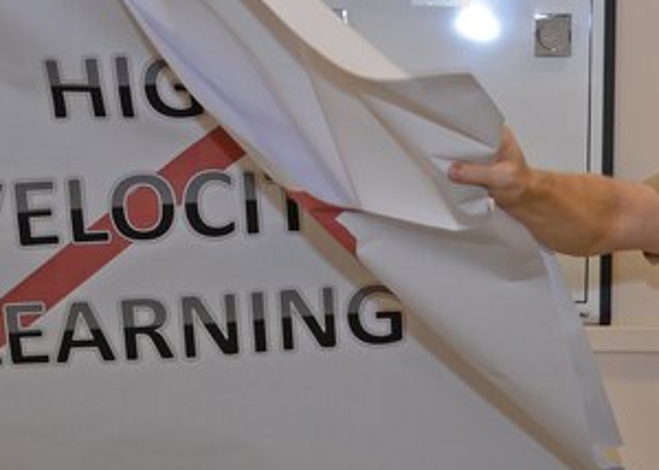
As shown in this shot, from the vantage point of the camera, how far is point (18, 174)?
6.15ft

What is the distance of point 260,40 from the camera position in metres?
1.78

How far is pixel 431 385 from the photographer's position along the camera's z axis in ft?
6.33

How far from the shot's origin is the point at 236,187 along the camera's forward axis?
6.26 feet

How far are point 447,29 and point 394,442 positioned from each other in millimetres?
1406

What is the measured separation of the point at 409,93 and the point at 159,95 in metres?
0.31

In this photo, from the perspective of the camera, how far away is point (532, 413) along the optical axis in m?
1.87

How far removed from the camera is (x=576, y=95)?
318 cm

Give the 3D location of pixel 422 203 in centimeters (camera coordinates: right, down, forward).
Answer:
(10, -3, 180)

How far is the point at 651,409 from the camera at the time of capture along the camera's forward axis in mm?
3185

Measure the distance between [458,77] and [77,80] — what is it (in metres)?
0.44

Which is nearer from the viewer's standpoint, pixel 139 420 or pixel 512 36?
pixel 139 420

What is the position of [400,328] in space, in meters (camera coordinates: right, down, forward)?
(0.08, 0.11, 1.92)

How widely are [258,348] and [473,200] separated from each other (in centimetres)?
31

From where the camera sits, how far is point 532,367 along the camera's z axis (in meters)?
1.84

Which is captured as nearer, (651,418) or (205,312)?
(205,312)

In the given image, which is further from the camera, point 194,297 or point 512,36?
point 512,36

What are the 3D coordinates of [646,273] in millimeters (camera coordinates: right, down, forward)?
(620, 75, 3207)

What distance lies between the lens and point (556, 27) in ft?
10.4

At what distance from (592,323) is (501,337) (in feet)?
4.55

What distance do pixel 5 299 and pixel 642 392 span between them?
164cm
